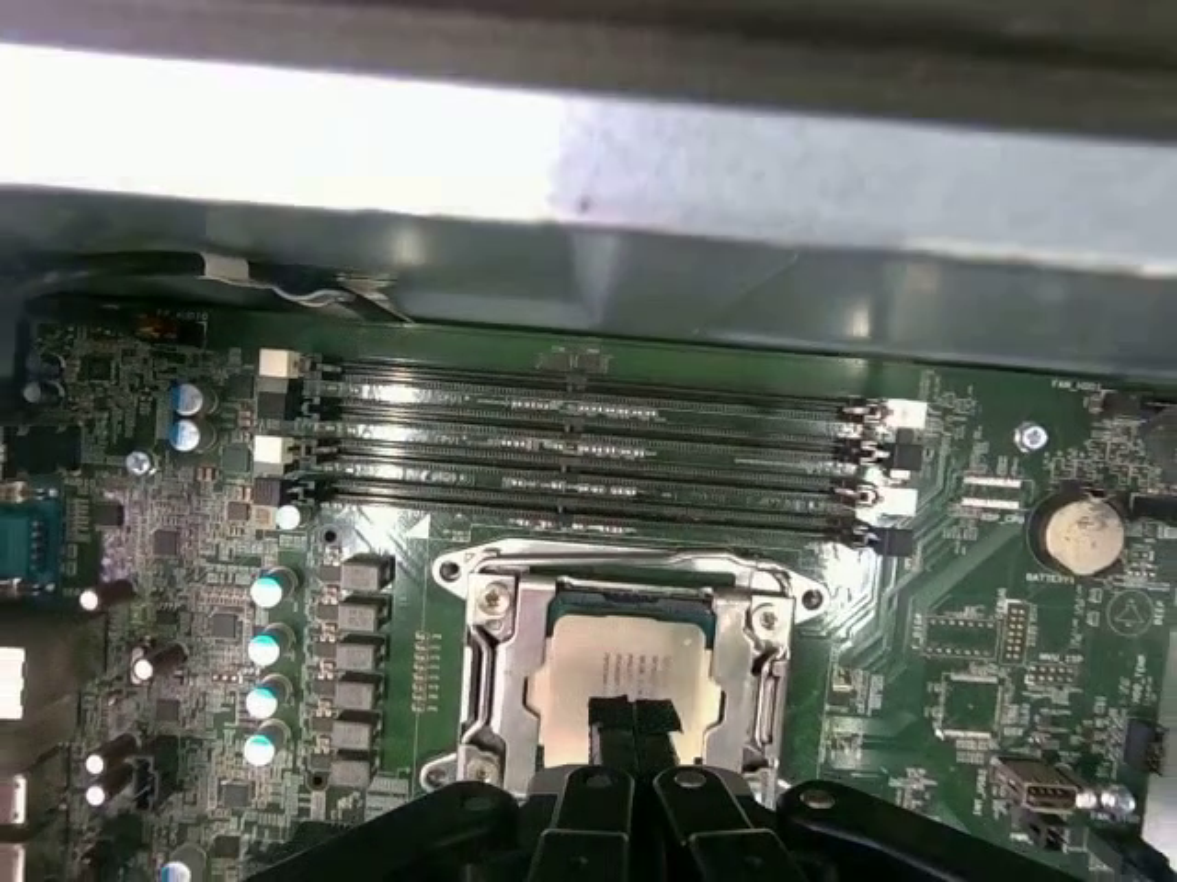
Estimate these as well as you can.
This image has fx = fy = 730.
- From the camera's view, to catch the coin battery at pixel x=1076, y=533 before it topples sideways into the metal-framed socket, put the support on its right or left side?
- Left.
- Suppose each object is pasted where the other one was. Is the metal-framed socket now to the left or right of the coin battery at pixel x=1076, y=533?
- Right.
